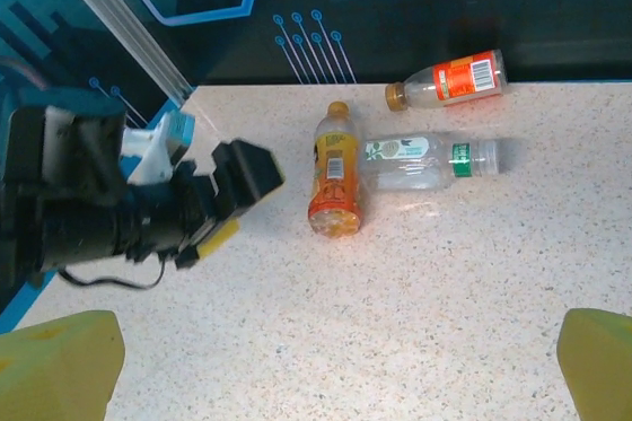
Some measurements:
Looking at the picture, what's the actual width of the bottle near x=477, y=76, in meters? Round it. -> 0.05 m, roughly.
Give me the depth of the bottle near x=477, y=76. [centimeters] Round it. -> Somewhere near 55 cm.
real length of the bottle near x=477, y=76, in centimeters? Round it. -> 16 cm, roughly.
